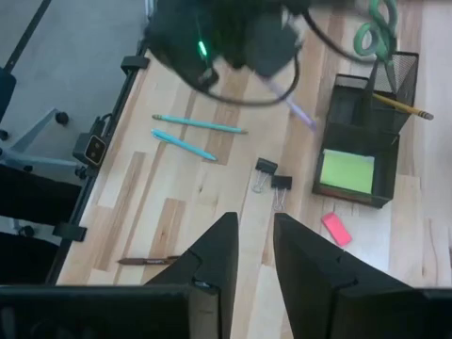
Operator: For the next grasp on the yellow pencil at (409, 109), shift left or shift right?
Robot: I'd say right.
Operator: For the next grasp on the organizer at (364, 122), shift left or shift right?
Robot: I'd say right.
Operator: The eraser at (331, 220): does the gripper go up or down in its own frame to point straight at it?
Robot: In the gripper's frame, pointing straight at the eraser at (331, 220) requires the gripper to move down.
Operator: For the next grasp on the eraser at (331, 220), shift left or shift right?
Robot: I'd say right.
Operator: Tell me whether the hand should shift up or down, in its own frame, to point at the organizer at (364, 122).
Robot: To aim directly at the organizer at (364, 122), the end effector must shift, in its own frame, down.
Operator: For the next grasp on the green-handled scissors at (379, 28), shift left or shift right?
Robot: I'd say right.
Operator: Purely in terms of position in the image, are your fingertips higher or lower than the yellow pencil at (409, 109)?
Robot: The fingertips are lower in the image.
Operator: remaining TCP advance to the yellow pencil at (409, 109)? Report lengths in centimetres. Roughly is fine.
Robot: Roughly 30 centimetres ahead of the tips.
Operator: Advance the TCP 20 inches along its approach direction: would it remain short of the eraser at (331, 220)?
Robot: no
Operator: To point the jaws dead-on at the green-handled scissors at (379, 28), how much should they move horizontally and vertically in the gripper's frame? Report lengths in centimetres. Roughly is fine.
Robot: The gripper should go 19 centimetres right and 9 centimetres up.
